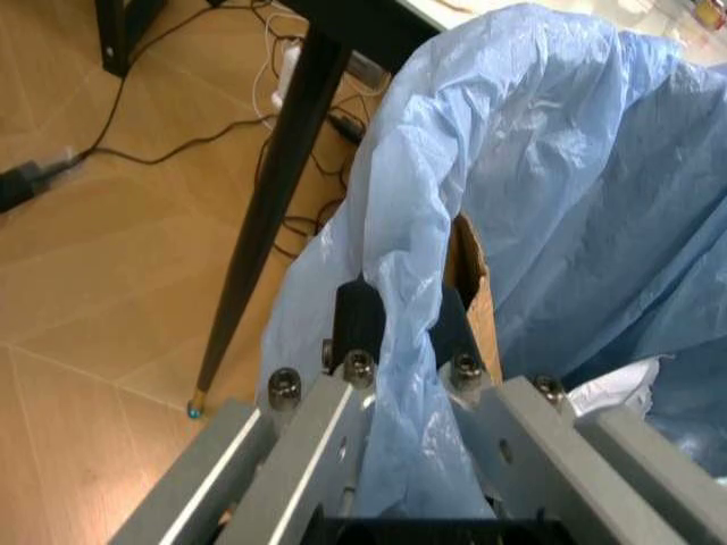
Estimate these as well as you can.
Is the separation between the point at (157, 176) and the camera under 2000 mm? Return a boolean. true
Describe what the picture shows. A gripper with grey metal arms pinches the rim of a translucent blue plastic bag with some brown and white items inside, beside a black furniture leg and tangled cables on a wood-look floor.
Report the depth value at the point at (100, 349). 774 mm
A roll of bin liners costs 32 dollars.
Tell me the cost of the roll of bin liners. The roll of bin liners costs 32 dollars.
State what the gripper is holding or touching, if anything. The gripper is holding the edge of a blue plastic bag.
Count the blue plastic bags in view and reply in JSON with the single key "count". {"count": 1}
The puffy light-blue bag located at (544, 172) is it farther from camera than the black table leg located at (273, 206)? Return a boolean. false
